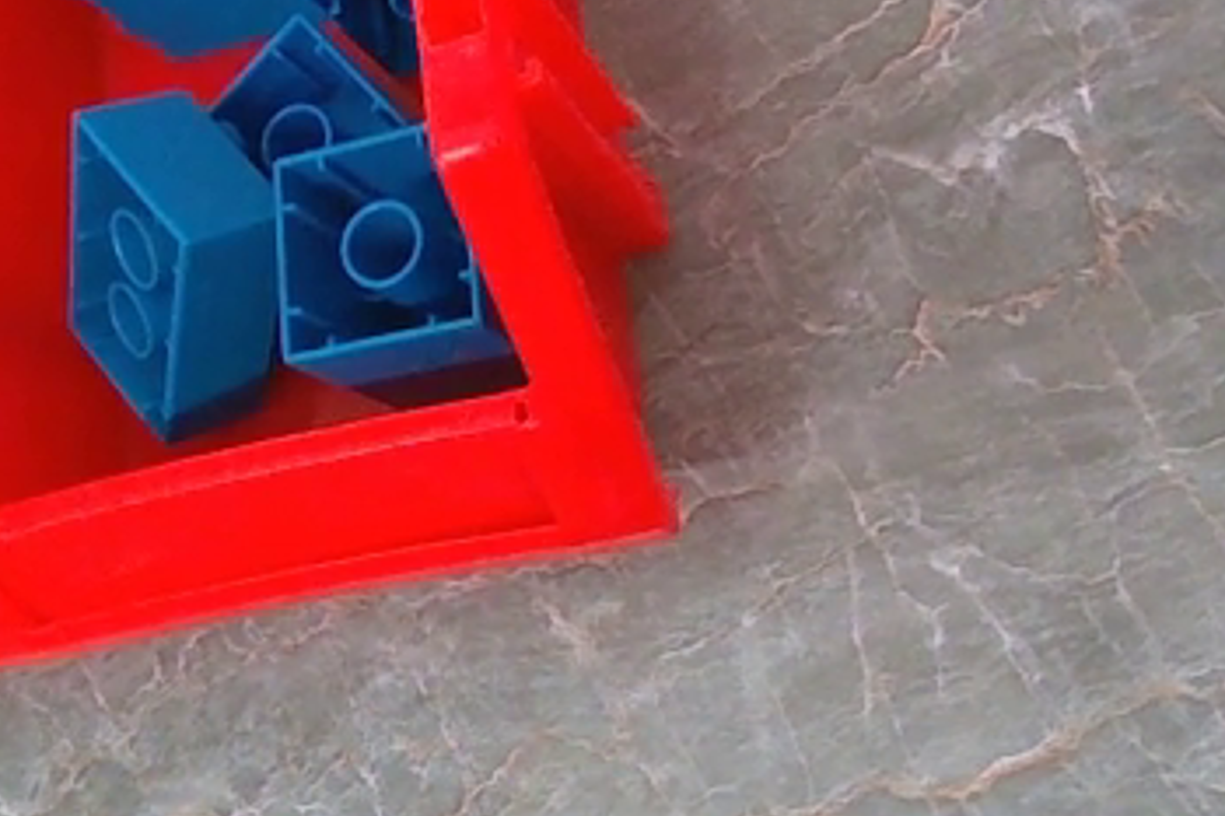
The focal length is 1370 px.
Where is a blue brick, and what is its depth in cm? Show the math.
Pixel: (246, 236)
Opposite edges: (174, 99), (174, 439)
Apparent size = 439 - 99 = 340 px
Physical size ≈ 5.4 cm
Distance from the camera = focal length · physical size / apparent size = 1370 · 5.4 / 340 = 21.8 cm
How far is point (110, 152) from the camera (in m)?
0.20
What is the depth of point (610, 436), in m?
0.18
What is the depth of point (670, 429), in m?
0.23
